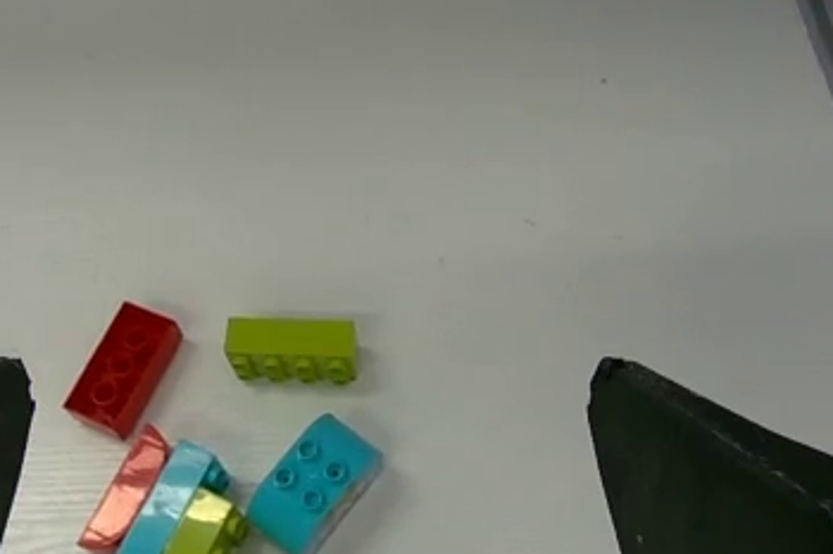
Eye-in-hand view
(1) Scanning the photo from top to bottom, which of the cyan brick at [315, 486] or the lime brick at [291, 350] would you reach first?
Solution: the lime brick
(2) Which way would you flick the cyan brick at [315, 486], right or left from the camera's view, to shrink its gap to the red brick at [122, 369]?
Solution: left
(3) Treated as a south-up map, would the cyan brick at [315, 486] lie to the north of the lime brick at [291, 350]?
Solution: yes
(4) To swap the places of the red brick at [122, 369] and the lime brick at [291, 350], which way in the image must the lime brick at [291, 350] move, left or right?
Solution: left
